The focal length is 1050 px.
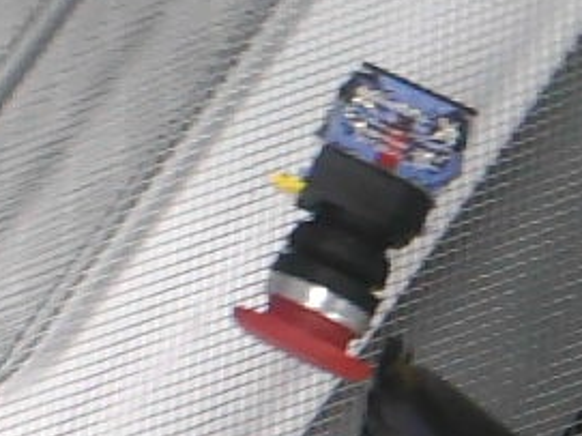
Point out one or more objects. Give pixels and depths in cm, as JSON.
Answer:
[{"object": "button", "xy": [353, 226], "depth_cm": 27.6}]

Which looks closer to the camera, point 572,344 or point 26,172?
point 572,344

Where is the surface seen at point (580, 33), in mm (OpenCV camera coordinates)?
(103, -67, 400)

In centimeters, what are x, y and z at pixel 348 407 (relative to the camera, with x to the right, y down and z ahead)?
(2.0, 6.6, 37.9)

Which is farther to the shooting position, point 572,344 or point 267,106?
point 267,106

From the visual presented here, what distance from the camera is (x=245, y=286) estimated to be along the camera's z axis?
1.277 ft

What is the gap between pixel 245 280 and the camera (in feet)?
1.277

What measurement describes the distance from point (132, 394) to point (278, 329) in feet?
0.430

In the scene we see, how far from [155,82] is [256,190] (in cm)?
5.6

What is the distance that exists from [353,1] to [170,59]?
0.072 metres

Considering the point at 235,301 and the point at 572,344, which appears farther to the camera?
the point at 235,301

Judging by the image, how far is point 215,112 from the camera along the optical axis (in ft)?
1.293

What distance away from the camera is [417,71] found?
0.399 meters

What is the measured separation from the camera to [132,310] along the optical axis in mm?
387

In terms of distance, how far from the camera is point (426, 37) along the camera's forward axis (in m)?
0.400

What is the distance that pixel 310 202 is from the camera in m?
0.280

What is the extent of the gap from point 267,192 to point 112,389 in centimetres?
9.2

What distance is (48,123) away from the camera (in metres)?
0.385
